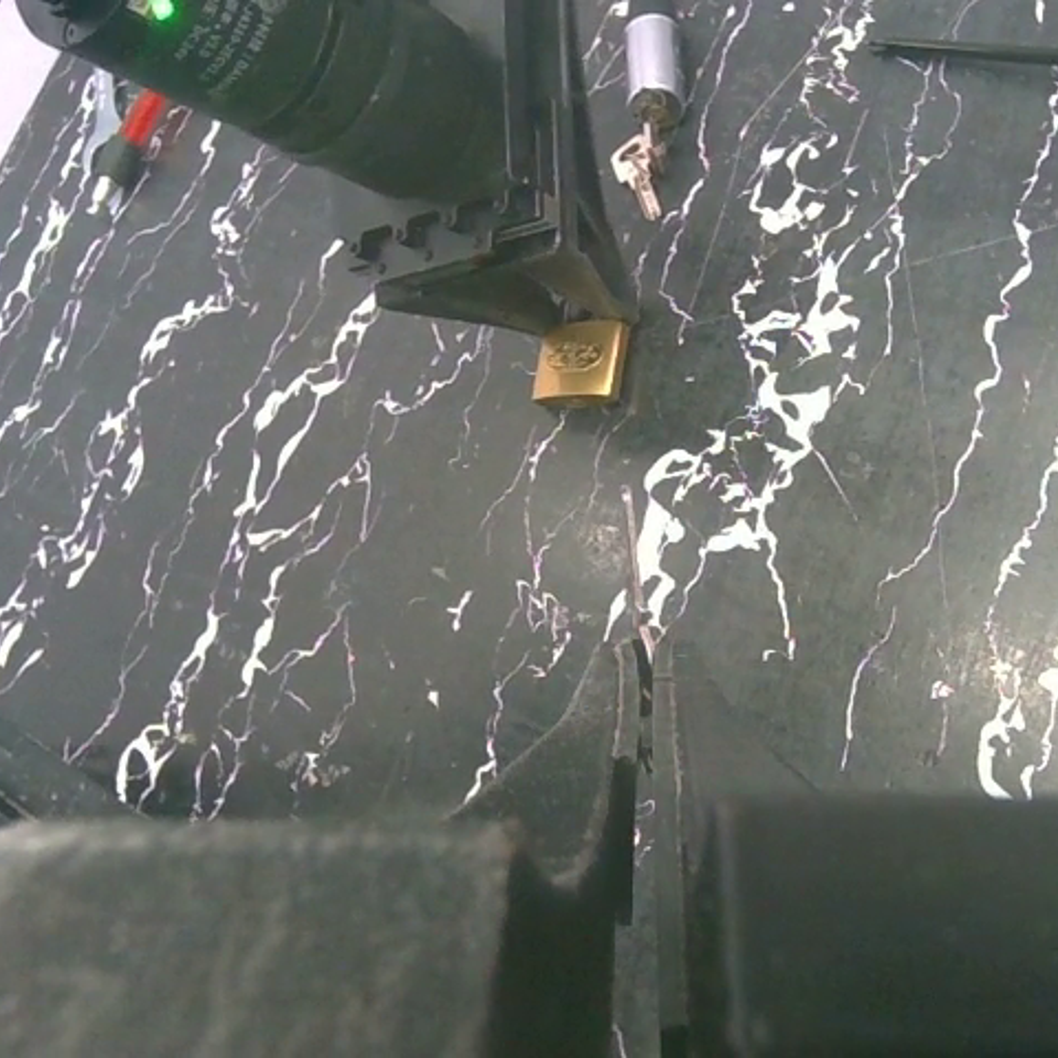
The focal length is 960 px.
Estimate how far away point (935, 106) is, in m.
0.353
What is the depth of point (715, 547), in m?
0.335
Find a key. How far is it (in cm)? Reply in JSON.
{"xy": [633, 159], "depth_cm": 39.8}
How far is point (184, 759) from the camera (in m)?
0.407
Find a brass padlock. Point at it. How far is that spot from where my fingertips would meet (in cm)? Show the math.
Where the fingertips would meet: at (653, 661), depth: about 14.9 cm
Brass padlock: at (583, 347), depth: about 37.0 cm
Forward = object depth - fingertip depth = 37.0 - 14.9 = 22.1 cm
Right of the fingertips: about -3.0 cm
Down from the fingertips: about -9.3 cm
Distance = sqrt(forward^2 + right^2 + down^2) = sqrt(22.1^2 + (-3.0)^2 + (-9.3)^2) = 24.2 cm
